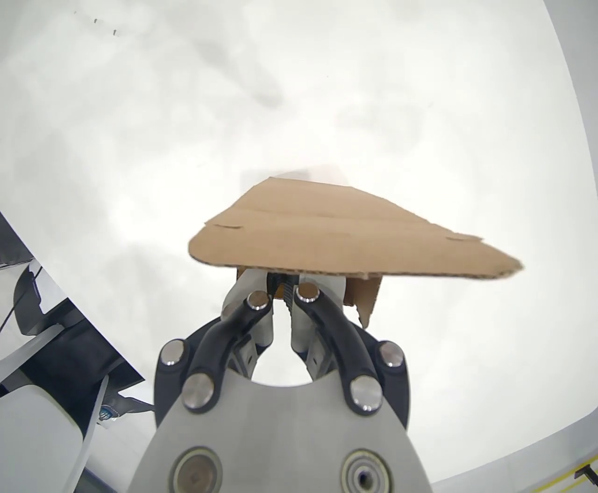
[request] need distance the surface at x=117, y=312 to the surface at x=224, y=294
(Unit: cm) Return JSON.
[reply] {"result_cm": 14.7}
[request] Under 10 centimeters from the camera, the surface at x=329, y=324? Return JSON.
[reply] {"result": true}
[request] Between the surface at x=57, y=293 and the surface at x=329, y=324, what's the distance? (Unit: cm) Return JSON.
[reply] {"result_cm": 78.6}
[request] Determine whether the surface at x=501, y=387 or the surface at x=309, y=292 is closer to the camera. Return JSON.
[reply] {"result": "surface at x=309, y=292"}
